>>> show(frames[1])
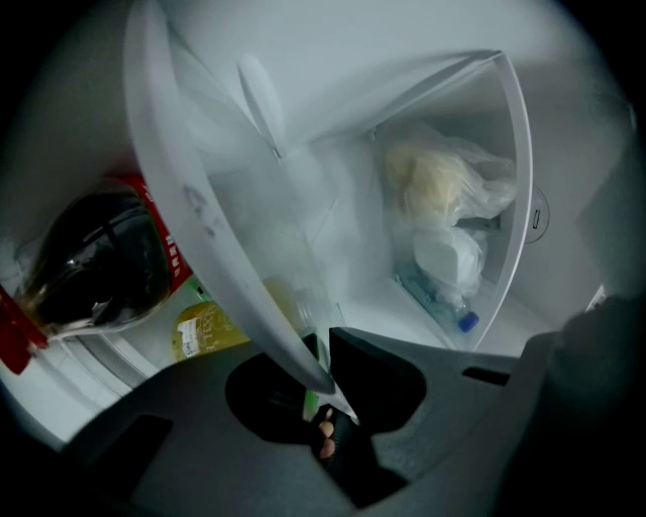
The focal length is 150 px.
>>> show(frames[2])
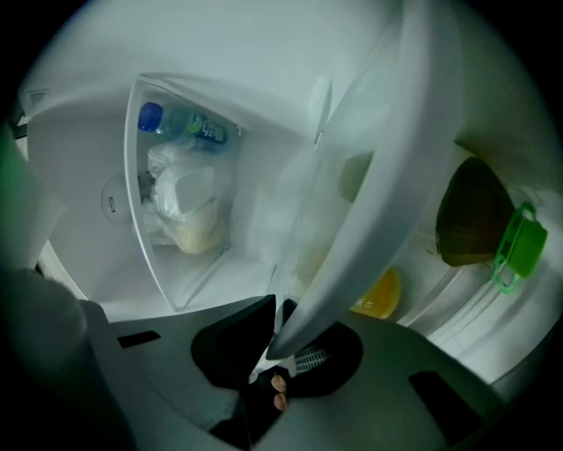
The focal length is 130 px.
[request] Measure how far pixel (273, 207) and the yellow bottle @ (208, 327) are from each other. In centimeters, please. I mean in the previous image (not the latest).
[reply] Just about 24.8 cm.
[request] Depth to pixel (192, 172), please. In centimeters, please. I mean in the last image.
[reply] 20.5 cm from the camera.
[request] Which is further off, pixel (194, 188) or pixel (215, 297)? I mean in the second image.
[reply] Farther: pixel (215, 297)
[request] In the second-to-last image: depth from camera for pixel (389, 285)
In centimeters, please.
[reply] Around 42.2 cm.
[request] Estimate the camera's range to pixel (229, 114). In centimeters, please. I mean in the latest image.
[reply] I'd estimate 19.7 cm.
